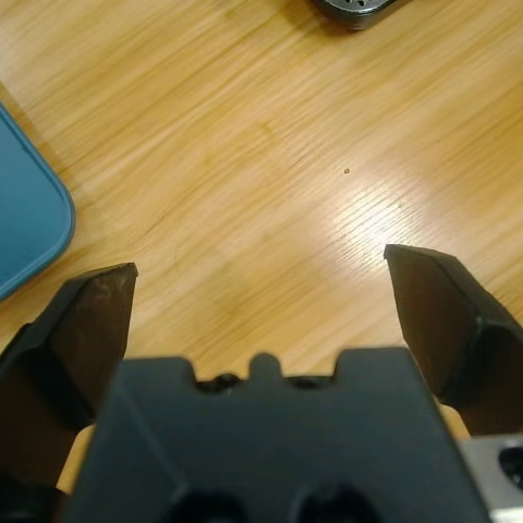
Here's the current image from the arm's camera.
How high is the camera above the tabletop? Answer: 21.7 cm
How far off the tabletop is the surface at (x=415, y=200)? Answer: 0.0 cm
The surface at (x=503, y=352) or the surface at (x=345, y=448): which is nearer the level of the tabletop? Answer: the surface at (x=503, y=352)
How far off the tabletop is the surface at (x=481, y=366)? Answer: 14.5 cm
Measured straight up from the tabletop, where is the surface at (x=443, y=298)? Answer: 13.5 cm
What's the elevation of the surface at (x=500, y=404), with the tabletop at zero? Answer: 15.0 cm
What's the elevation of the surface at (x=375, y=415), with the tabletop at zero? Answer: 17.3 cm
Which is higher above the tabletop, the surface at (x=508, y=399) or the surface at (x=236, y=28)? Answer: the surface at (x=508, y=399)
